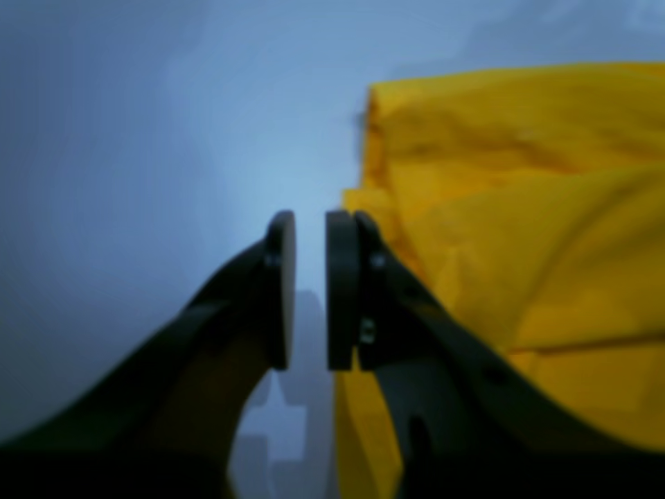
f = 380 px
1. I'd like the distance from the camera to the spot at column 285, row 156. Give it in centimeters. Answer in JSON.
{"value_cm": 18.5}
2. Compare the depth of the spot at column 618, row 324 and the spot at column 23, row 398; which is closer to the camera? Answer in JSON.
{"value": "spot at column 618, row 324"}
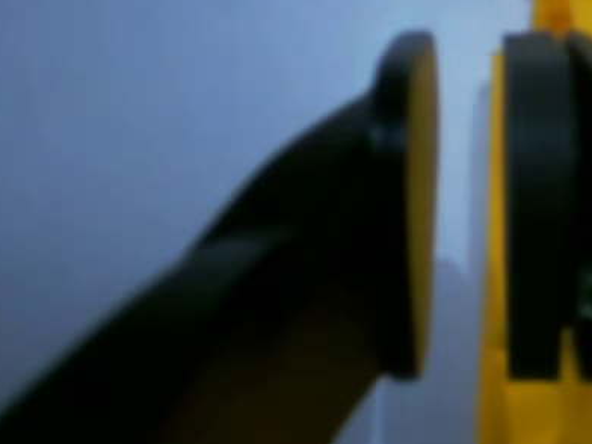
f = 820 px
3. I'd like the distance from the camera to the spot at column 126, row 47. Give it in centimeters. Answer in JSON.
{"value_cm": 23.4}
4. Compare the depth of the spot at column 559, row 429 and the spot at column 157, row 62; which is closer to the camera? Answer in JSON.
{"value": "spot at column 559, row 429"}
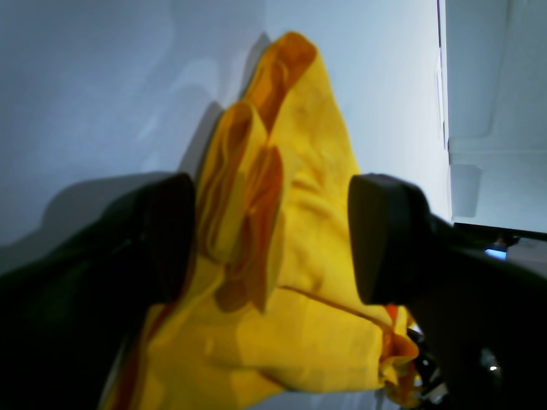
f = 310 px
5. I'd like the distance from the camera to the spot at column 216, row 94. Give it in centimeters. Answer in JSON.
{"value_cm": 12.0}
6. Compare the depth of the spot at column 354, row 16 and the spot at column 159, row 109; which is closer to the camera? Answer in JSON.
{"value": "spot at column 159, row 109"}
